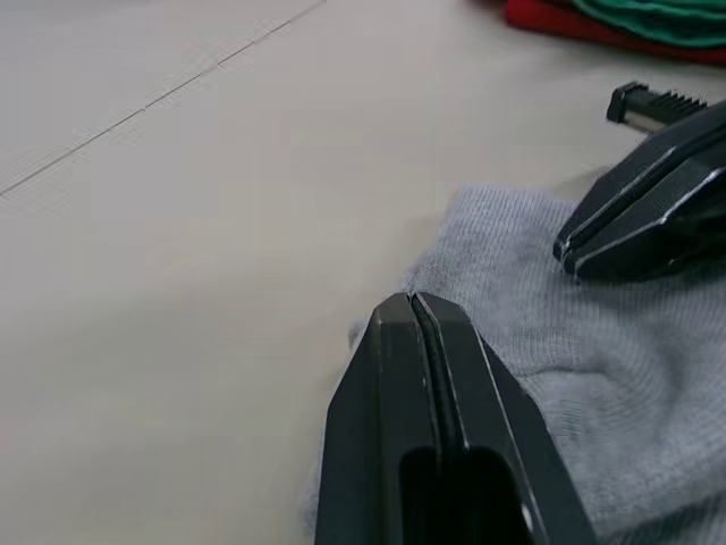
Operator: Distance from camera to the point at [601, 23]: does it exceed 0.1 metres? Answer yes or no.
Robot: yes
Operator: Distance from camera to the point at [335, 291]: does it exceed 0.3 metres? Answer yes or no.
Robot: no
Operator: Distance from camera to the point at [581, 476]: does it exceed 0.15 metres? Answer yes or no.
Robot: no
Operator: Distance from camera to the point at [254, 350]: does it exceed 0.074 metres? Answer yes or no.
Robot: yes
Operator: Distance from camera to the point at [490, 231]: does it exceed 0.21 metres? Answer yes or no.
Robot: no
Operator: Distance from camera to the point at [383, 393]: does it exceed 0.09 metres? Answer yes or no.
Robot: no
